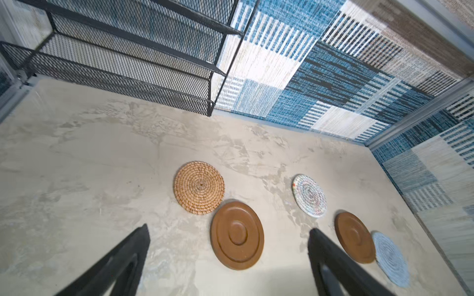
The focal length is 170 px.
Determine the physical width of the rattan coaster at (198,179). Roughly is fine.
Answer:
The rattan coaster at (198,179) has a width of 11 centimeters.
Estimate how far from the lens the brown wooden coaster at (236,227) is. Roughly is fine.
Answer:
The distance from the camera to the brown wooden coaster at (236,227) is 32 centimeters.
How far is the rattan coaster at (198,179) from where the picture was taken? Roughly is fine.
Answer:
The range from the camera to the rattan coaster at (198,179) is 35 centimeters.
